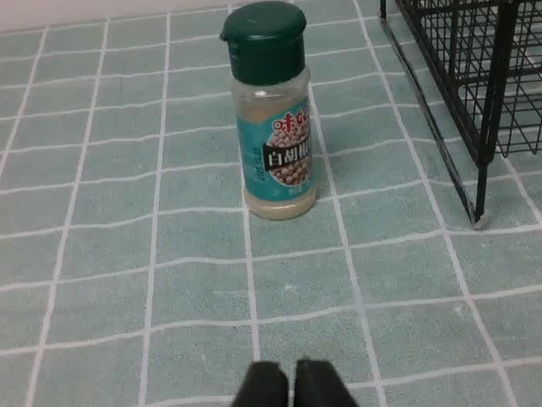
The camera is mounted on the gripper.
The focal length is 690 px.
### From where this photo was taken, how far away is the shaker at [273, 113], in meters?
0.320 meters

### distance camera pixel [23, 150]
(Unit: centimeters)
42.2 centimeters

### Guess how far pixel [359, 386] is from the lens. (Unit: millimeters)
270 millimeters

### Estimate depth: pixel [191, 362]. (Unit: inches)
11.2 inches

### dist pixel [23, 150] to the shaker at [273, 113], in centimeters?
18.1 centimeters

